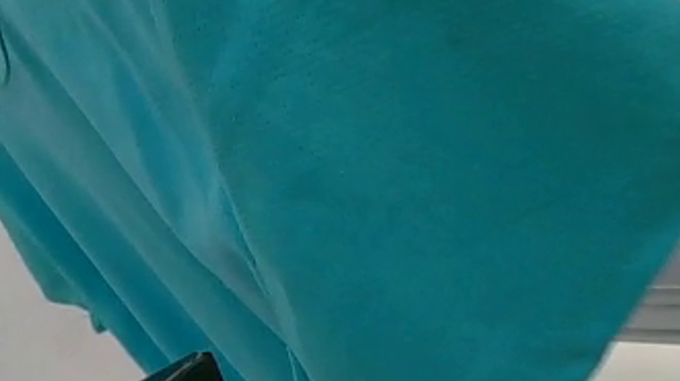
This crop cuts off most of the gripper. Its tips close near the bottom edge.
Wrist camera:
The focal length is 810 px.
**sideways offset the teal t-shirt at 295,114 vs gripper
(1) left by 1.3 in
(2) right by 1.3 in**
(1) left by 1.3 in

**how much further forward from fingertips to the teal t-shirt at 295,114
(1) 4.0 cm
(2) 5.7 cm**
(2) 5.7 cm

